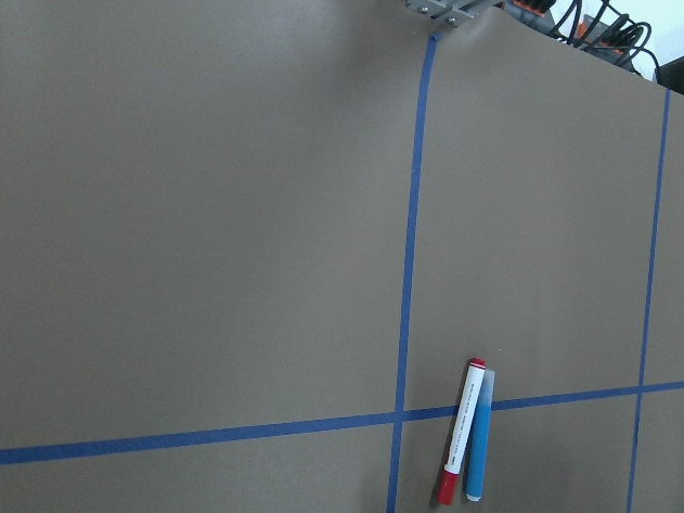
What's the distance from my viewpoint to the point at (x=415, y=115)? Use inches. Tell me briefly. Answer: Relative to the camera, the point at (x=415, y=115) sits at a depth of 18.2 inches.
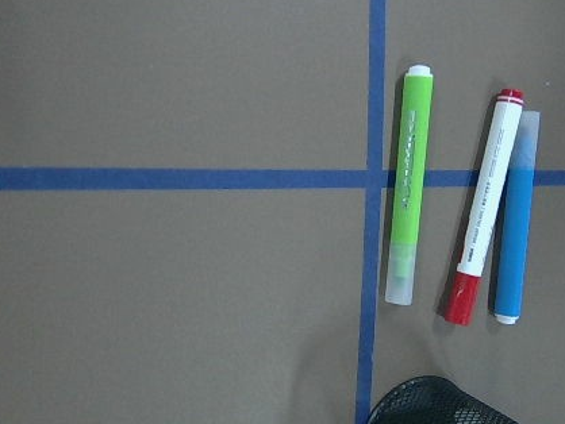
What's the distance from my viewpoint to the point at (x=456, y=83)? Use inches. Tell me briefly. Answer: Relative to the camera, the point at (x=456, y=83) sits at a depth of 14.1 inches.
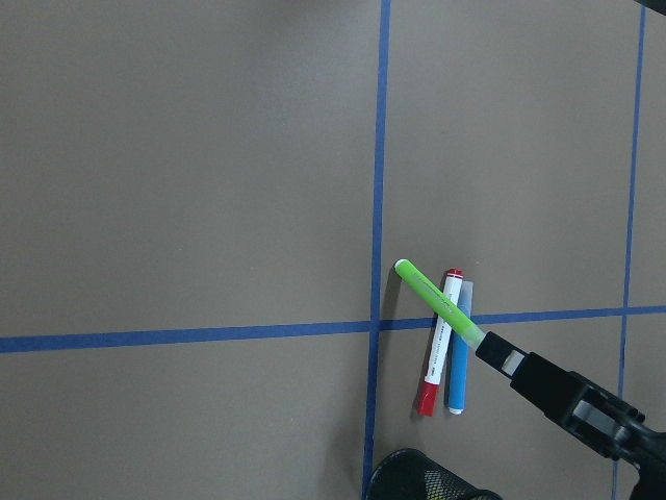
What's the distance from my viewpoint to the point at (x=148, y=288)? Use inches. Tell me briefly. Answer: Relative to the camera, the point at (x=148, y=288) sits at a depth of 13.7 inches.
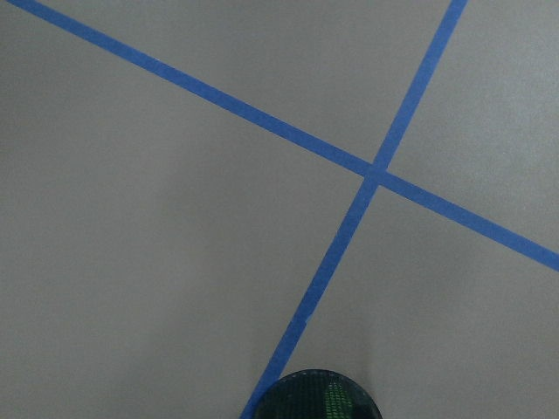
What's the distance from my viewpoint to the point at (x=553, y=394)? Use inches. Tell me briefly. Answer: Relative to the camera, the point at (x=553, y=394) sits at a depth of 9.3 inches.
